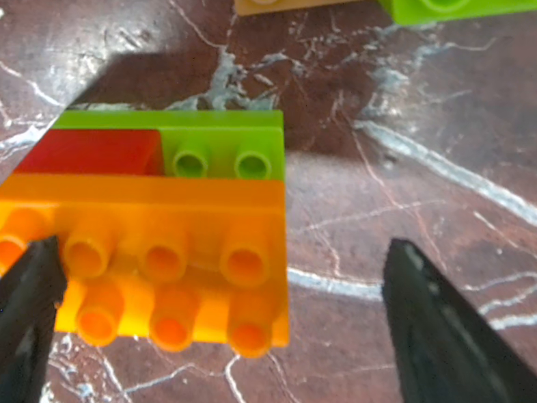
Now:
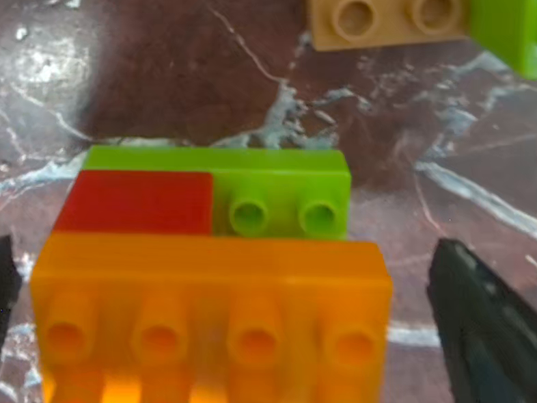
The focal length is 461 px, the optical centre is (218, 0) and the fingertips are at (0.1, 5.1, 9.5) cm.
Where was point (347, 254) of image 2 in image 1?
[246, 187]
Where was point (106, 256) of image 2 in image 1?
[48, 189]
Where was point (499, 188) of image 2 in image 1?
[437, 145]
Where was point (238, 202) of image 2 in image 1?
[179, 154]
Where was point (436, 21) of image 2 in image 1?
out of view
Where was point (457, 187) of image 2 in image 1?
[396, 144]
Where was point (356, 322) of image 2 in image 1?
[246, 242]
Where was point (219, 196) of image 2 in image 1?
[166, 150]
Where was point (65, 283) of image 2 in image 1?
[15, 211]
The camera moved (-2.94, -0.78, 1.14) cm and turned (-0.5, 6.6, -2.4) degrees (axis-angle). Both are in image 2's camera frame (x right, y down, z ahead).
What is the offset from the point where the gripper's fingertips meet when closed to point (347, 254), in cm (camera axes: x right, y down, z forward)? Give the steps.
Same point in image 1: (246, 187)
Lens distortion: small
With the camera's turn undone = (246, 187) rotated by (0.5, -6.6, 2.4) degrees = (185, 182)
Shift in x = 185 − 347 = -162 px
Pixels from centre = 185 − 218 = -33 px
Depth = (focal length × move right − pixels from centre × move ahead) ÷ shift = (461 × (-2.94) − (-33) × 1.14) ÷ (-162) = (-1355.34 − (-37.62)) ÷ (-162) = -1317.72 ÷ (-162) = 8.1 cm
Right of the camera ≈ 2.3 cm
Down from the camera ≈ 4.2 cm
Offset = (right, down, depth) − fingertips = (2.3, 4.2, 8.1) − (0.1, 5.1, 9.5) = (2.2, -0.9, -1.4) cm
Between the fingers? maybe
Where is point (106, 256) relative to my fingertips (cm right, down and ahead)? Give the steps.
Same point in image 1: (48, 189)
Lens distortion: small
With the camera's turn undone = (48, 189) rotated by (0.5, -6.6, 2.4) degrees = (-23, 185)
Shift in x = -23 − 106 = -129 px
Pixels from centre = -23 − 218 = -241 px
Depth = (focal length × move right − pixels from centre × move ahead) ÷ shift = (461 × (-2.94) − (-241) × 1.14) ÷ (-129) = (-1355.34 − (-274.74)) ÷ (-129) = -1080.6 ÷ (-129) = 8.4 cm
Right of the camera ≈ -2.0 cm
Down from the camera ≈ 4.3 cm
Offset = (right, down, depth) − fingertips = (-2.0, 4.3, 8.4) − (0.1, 5.1, 9.5) = (-2.1, -0.8, -1.1) cm
Between the fingers? maybe
